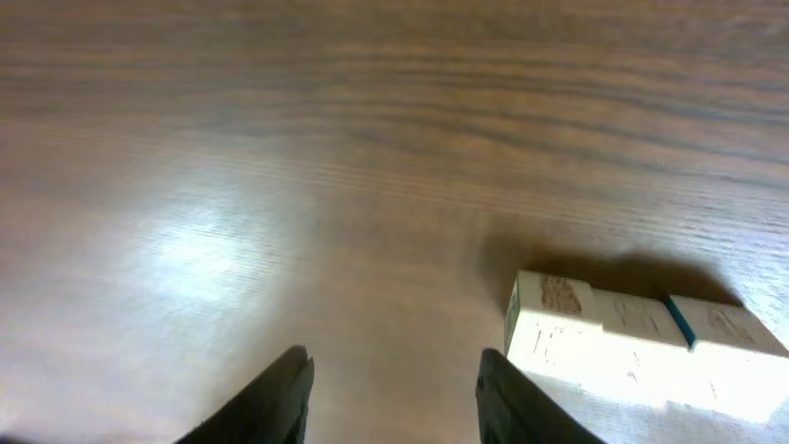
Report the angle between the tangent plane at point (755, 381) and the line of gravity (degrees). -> 87
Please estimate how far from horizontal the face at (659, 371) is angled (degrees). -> 0
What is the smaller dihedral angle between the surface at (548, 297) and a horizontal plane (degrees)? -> 88
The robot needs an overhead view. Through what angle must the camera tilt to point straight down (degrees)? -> 28
